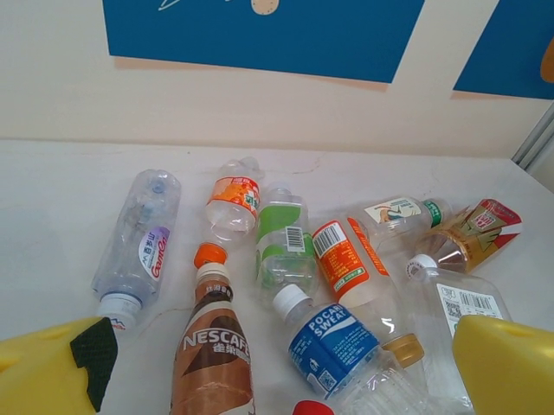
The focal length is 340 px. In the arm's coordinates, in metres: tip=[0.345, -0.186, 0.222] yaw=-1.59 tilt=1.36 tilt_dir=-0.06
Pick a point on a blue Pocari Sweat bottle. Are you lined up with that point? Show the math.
Blue Pocari Sweat bottle: pixel (332, 342)
Spot straight below the gripper: below the picture
Offset right in the picture ≈ 0.068 m
Offset up in the picture ≈ 0.086 m
Picture right, in the arm's axes = (cos(yaw), sin(yaw)) = (cos(-1.59), sin(-1.59)) = (-0.019, -1.000)
Picture up, in the arm's axes = (-sin(yaw), cos(yaw)) = (1.000, -0.019)
Move = offset right × picture right + offset up × picture up = 0.068 × (-0.019, -1.000) + 0.086 × (1.000, -0.019) = (0.085, -0.070) m
New position = tip + move = (0.345, -0.186) + (0.085, -0.070) = (0.430, -0.256) m
Distance to move = √(0.085² + (-0.070)²) = 0.110 m
Lined up (within 0.02 m)? 0.110 ≥ 0.02, so no
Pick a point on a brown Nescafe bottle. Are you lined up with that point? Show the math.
Brown Nescafe bottle: pixel (212, 354)
Spot straight below the gripper: below the picture
Offset right in the picture ≈ -0.019 m
Offset up in the picture ≈ 0.069 m
Picture right, in the arm's axes = (cos(yaw), sin(yaw)) = (cos(-1.59), sin(-1.59)) = (-0.019, -1.000)
Picture up, in the arm's axes = (-sin(yaw), cos(yaw)) = (1.000, -0.019)
Move = offset right × picture right + offset up × picture up = -0.019 × (-0.019, -1.000) + 0.069 × (1.000, -0.019) = (0.069, 0.018) m
New position = tip + move = (0.345, -0.186) + (0.069, 0.018) = (0.414, -0.168) m
Distance to move = √(0.069² + 0.018²) = 0.071 m
Lined up (within 0.02 m)? 0.071 ≥ 0.02, so no
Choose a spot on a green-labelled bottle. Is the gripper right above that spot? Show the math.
Green-labelled bottle: pixel (283, 242)
Spot straight below the gripper: below the picture
Offset right in the picture ≈ 0.031 m
Offset up in the picture ≈ 0.187 m
Picture right, in the arm's axes = (cos(yaw), sin(yaw)) = (cos(-1.59), sin(-1.59)) = (-0.019, -1.000)
Picture up, in the arm's axes = (-sin(yaw), cos(yaw)) = (1.000, -0.019)
Move = offset right × picture right + offset up × picture up = 0.031 × (-0.019, -1.000) + 0.187 × (1.000, -0.019) = (0.186, -0.035) m
New position = tip + move = (0.345, -0.186) + (0.186, -0.035) = (0.531, -0.221) m
Distance to move = √(0.186² + (-0.035)²) = 0.189 m
Lined up (within 0.02 m)? 0.189 ≥ 0.02, so no
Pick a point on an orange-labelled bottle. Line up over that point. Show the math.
Orange-labelled bottle: pixel (234, 203)
Spot straight below the gripper: below the picture
Offset right in the picture ≈ -0.022 m
Offset up in the picture ≈ 0.242 m
Picture right, in the arm's axes = (cos(yaw), sin(yaw)) = (cos(-1.59), sin(-1.59)) = (-0.019, -1.000)
Picture up, in the arm's axes = (-sin(yaw), cos(yaw)) = (1.000, -0.019)
Move = offset right × picture right + offset up × picture up = -0.022 × (-0.019, -1.000) + 0.242 × (1.000, -0.019) = (0.242, 0.017) m
New position = tip + move = (0.345, -0.186) + (0.242, 0.017) = (0.587, -0.169) m
Distance to move = √(0.242² + 0.017²) = 0.243 m
Lined up to begin with (within 0.02 m)? 0.243 ≥ 0.02, so no
